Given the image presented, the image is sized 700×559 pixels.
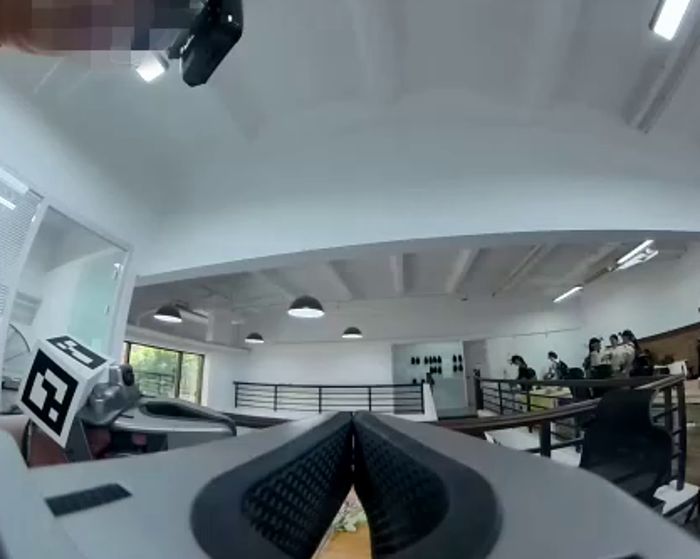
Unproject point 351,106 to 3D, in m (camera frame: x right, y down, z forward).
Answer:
(0.009, -1.631, 2.153)

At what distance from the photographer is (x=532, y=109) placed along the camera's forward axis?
1.79m

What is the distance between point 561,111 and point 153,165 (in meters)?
4.05

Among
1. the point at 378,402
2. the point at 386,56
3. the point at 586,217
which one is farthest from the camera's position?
the point at 378,402

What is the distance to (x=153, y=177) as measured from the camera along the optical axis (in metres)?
2.20

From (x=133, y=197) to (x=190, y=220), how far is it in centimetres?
65.0

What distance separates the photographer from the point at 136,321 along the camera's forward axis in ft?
13.53

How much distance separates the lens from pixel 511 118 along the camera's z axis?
1.80 metres

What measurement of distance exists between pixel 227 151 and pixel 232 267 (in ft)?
4.46

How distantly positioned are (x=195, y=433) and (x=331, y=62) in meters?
2.55

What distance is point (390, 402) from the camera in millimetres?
5718

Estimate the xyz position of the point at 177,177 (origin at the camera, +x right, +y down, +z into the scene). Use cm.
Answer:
(-193.3, -116.2, 245.2)

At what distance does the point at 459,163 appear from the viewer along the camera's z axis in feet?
5.72

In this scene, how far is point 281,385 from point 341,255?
5.53 meters

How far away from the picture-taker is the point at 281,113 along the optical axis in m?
2.20

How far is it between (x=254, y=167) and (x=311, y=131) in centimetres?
62.5

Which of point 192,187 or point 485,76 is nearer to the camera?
point 485,76

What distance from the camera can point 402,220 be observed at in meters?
1.67

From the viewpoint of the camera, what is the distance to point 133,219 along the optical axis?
6.534 feet

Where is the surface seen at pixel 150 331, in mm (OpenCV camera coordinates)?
(-4004, 998, 4285)

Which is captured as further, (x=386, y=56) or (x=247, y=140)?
(x=247, y=140)

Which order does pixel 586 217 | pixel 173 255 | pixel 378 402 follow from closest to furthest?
pixel 586 217 < pixel 173 255 < pixel 378 402
